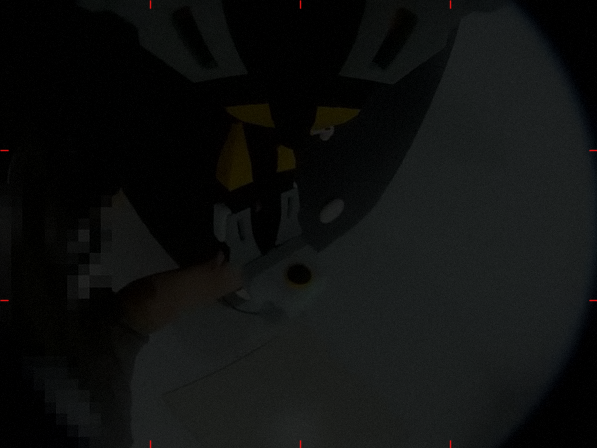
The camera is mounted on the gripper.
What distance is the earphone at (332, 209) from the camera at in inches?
15.6

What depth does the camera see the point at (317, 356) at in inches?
19.7

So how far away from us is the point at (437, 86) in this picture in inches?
13.4

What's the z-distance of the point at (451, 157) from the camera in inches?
17.0

